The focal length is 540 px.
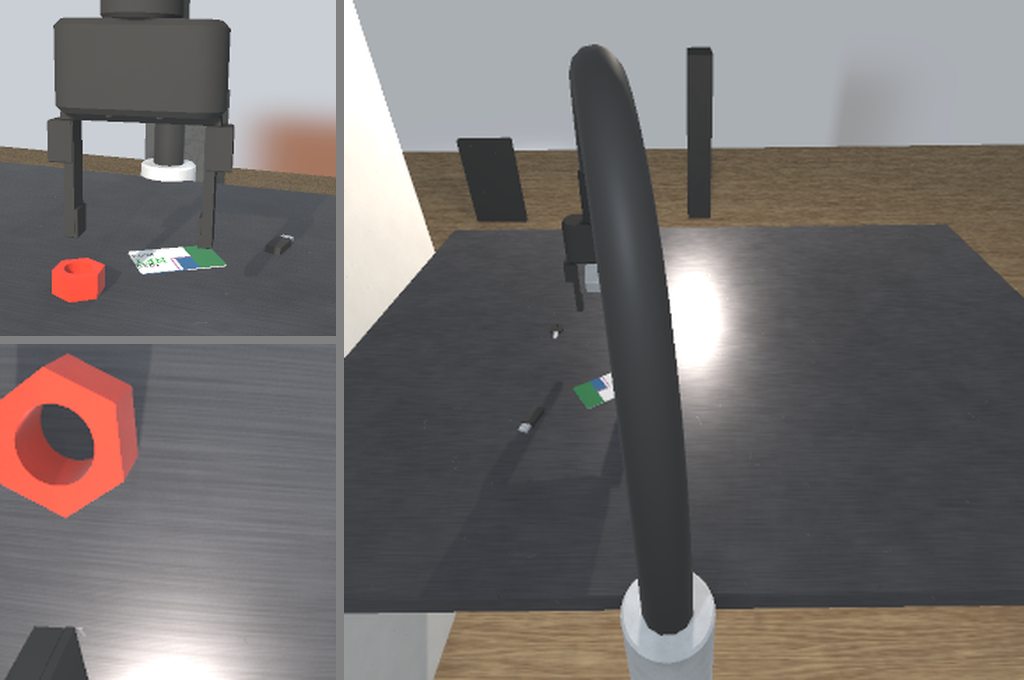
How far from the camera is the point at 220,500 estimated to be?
0.17m

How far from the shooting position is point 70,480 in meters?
0.16

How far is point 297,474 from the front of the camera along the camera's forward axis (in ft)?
0.54

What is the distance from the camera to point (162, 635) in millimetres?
200
